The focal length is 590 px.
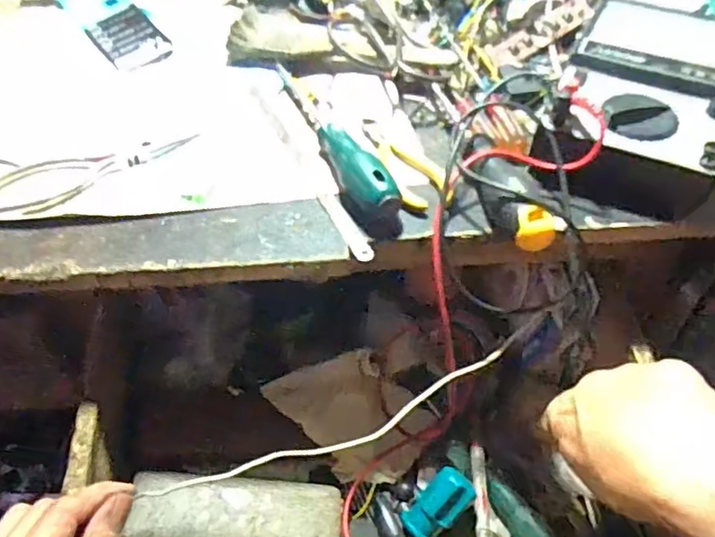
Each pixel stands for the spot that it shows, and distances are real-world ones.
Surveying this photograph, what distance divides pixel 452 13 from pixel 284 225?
0.956ft

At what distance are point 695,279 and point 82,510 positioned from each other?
47.1 cm

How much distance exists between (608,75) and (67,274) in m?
0.382

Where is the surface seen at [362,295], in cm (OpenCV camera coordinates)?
(0.1, 2.4, 50.6)

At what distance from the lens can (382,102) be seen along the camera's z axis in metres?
0.474

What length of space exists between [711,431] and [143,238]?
33.0cm

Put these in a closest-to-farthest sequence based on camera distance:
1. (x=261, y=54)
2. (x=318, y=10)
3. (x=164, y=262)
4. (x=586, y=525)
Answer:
(x=164, y=262), (x=586, y=525), (x=261, y=54), (x=318, y=10)

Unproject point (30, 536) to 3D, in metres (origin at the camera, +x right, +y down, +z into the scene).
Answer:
(-0.167, 0.137, 0.277)

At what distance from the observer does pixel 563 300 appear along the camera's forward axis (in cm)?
48.3

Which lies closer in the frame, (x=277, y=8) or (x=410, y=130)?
(x=410, y=130)

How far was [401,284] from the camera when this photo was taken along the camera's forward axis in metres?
0.503

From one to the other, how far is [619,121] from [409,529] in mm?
303

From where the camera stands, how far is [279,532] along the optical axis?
1.309 ft

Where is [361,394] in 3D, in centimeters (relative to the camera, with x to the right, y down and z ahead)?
(0.0, 10.1, 47.7)

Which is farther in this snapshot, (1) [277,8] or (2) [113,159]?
(1) [277,8]

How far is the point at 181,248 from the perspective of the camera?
0.366 meters

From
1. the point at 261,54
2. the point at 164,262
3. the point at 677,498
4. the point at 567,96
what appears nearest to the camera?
the point at 677,498

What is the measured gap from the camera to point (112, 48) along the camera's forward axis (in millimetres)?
511

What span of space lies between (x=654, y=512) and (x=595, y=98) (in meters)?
0.259

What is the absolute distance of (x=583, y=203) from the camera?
40.8 centimetres

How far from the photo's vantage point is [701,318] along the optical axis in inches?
19.94

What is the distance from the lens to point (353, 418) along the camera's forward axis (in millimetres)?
469
